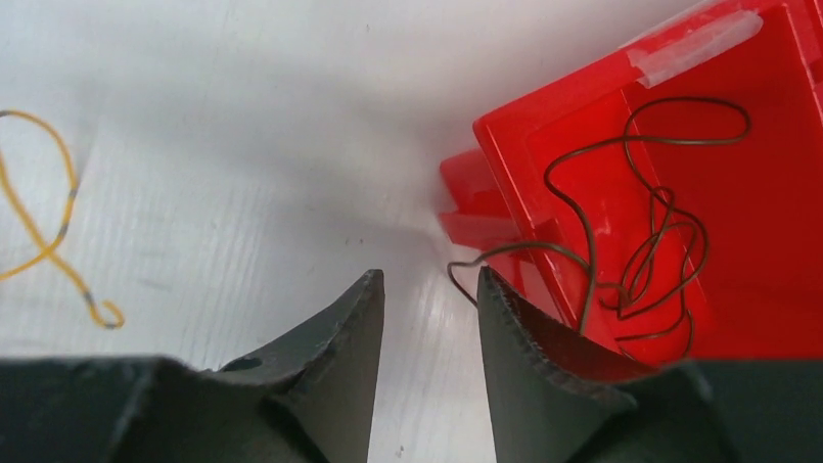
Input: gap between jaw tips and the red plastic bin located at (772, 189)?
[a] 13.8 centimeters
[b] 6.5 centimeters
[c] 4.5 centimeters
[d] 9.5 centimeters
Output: a
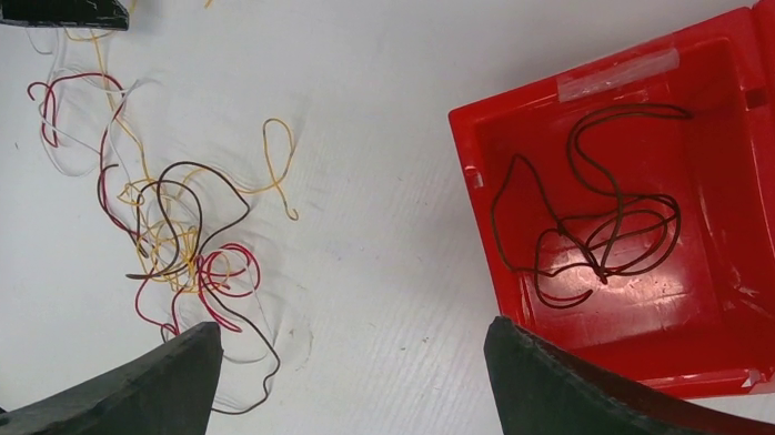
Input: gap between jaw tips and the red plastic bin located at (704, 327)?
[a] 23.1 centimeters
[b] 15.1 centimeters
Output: a
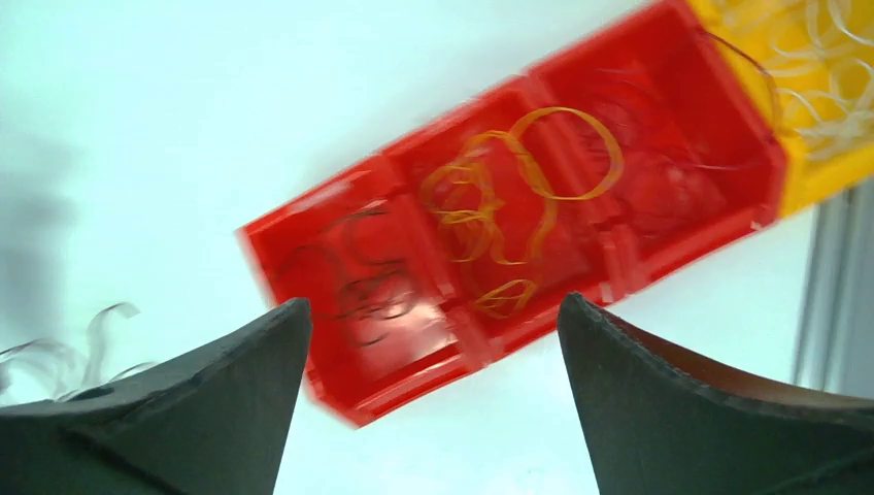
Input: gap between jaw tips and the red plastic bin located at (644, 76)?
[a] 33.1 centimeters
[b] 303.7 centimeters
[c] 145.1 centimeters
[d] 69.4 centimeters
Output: a
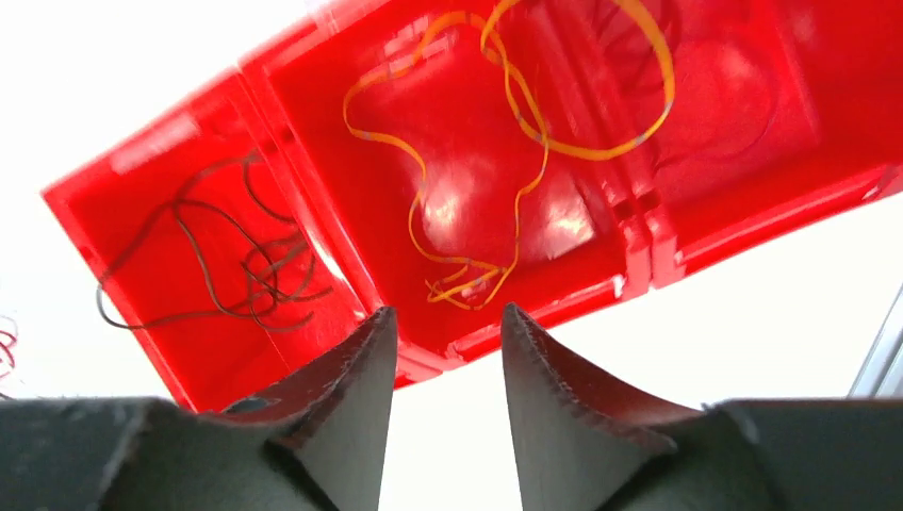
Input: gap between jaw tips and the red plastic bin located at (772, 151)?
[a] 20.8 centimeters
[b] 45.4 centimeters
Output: a
